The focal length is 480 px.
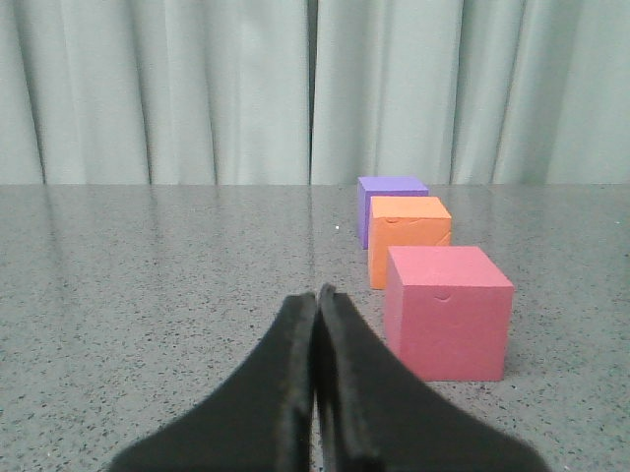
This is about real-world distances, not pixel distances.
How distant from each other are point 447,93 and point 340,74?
155 millimetres

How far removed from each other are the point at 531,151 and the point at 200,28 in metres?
0.514

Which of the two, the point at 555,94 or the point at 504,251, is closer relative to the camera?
the point at 504,251

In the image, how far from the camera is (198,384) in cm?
27.5

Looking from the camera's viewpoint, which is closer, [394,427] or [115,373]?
[394,427]

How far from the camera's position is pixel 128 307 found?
364 mm

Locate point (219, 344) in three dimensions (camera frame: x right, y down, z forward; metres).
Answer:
(-0.063, 0.085, 0.314)

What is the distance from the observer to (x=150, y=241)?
1.638 ft

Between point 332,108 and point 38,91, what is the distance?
41.6 centimetres

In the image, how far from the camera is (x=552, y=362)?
29.5 centimetres

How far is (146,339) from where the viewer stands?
1.054 feet

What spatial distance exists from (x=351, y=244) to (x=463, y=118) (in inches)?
13.35

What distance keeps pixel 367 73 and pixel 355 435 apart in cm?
68.0

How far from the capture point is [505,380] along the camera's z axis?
278mm

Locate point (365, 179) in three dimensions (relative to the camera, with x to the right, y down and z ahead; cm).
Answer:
(5.3, -3.7, 50.8)

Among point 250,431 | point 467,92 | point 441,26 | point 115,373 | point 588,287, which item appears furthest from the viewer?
point 467,92

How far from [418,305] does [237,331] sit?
0.429 feet

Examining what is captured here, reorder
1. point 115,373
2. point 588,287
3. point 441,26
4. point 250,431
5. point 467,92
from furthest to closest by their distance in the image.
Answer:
1. point 467,92
2. point 441,26
3. point 588,287
4. point 115,373
5. point 250,431

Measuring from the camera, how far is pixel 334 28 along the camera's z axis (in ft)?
2.172

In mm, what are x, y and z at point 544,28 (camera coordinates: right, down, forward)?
(316, -257, 671)

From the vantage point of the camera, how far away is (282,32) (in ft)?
2.209

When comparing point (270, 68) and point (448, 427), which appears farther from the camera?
point (270, 68)

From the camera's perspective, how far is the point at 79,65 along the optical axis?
2.193 feet
